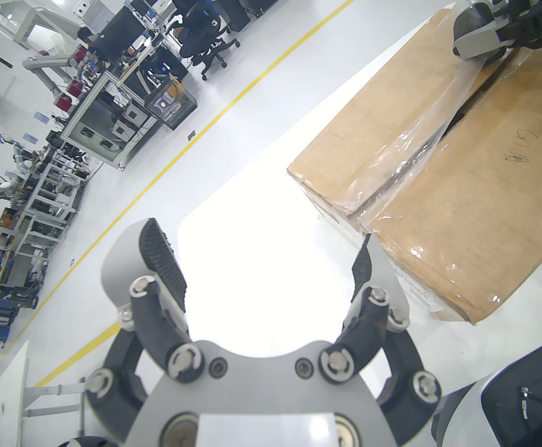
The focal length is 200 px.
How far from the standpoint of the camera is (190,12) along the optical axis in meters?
2.291

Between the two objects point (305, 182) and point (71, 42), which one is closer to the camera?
point (305, 182)

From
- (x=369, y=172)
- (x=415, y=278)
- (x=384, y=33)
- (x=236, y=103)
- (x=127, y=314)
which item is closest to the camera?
(x=127, y=314)

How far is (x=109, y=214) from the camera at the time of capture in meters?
2.885

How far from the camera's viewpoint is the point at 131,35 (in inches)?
94.44

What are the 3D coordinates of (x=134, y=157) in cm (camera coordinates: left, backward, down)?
(212.2, -324.4, -113.4)

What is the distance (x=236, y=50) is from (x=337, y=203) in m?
3.534

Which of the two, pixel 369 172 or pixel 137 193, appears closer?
pixel 369 172

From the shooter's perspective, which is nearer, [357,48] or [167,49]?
[357,48]

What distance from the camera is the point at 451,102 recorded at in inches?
7.40

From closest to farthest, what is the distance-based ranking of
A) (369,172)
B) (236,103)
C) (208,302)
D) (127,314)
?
(127,314)
(369,172)
(208,302)
(236,103)

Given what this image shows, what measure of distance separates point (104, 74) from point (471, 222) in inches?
142.23

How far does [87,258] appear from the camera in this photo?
275.0 centimetres

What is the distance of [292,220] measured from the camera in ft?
1.458

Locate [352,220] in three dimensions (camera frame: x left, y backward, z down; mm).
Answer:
(-90, -203, -6)

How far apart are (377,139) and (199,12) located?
345.1cm

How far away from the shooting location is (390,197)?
0.188m

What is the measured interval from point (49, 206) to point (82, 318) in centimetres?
295.6

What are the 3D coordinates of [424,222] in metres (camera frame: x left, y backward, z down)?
(-0.137, -0.167, -0.003)

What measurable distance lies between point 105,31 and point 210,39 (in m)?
1.279

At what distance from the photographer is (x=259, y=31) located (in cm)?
260.2

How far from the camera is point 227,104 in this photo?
7.335 ft

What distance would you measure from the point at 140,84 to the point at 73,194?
9.854 feet
